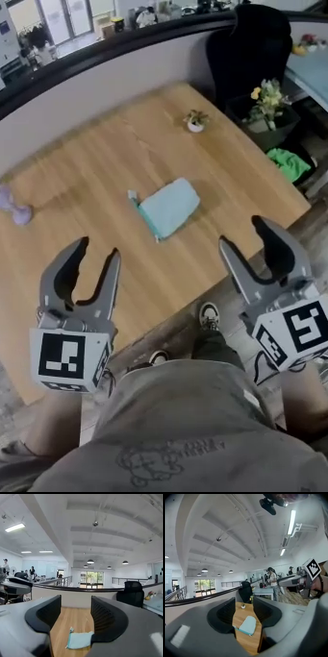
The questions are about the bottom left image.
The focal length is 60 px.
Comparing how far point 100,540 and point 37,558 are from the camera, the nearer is point 100,540.
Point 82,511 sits 1.74 m from the camera.
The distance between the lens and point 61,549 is 2.31 m.
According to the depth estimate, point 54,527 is 1.15 m from the camera.
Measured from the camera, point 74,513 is 1.82 m away.
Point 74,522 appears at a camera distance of 2.41 m.
